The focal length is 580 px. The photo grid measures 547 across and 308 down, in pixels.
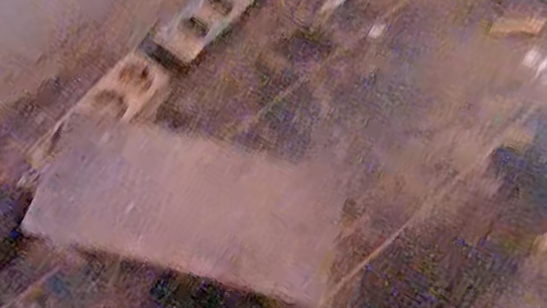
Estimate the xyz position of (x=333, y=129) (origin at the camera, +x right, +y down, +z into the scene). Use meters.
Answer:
(0.067, -0.027, 0.660)

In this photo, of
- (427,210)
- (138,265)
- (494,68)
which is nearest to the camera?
(138,265)

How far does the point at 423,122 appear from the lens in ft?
2.20

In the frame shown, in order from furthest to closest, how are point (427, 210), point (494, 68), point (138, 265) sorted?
point (494, 68) → point (427, 210) → point (138, 265)

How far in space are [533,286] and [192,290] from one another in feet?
1.12

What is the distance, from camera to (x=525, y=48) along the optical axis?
71.1 centimetres

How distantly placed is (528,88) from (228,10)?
1.167 feet

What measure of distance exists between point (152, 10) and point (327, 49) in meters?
0.22

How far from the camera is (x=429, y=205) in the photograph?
632 millimetres

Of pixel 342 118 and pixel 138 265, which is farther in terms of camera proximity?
pixel 342 118

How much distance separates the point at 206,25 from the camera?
675mm

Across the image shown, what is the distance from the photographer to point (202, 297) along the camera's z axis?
1.852 ft

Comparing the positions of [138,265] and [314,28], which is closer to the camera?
[138,265]

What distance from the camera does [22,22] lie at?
601 mm

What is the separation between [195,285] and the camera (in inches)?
22.20

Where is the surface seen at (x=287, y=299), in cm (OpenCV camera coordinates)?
(1.4, 14.5, 58.4)

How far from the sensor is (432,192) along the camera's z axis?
63.8cm

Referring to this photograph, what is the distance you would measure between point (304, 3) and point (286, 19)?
3.3 cm

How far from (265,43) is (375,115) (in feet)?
0.50

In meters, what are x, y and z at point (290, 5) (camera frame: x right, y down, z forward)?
(0.020, -0.177, 0.703)

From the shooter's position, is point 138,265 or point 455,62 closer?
point 138,265

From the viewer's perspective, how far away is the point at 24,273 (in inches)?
21.15

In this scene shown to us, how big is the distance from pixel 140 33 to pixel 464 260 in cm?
45.0
